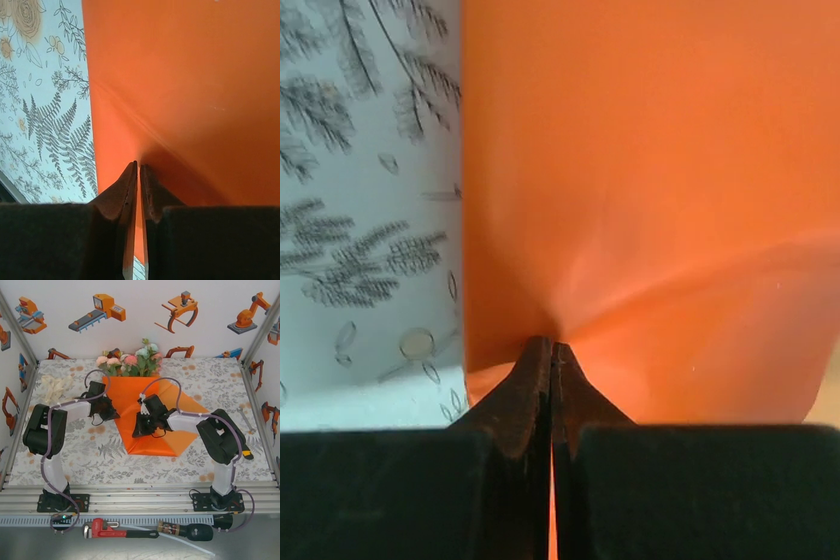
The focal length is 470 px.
**Question:** Teleop check — nudging the hand 0.02 m forward, would it still be short of the paper at pixel x=673, y=180? Return a boolean.
**Answer:** true

**Question:** Estimate the left/right move needed to align the gripper with the paper at pixel x=673, y=180. Measure in m.
**Answer:** 0.039 m right

